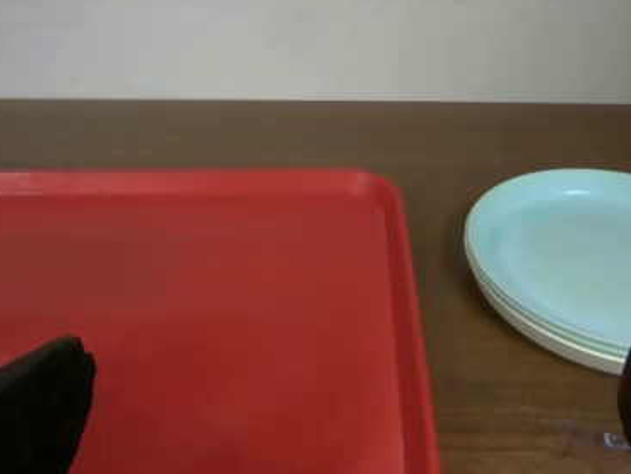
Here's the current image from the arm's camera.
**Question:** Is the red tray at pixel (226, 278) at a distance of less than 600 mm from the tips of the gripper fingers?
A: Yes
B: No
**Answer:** A

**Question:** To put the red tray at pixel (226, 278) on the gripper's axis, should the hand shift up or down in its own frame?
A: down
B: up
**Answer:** A

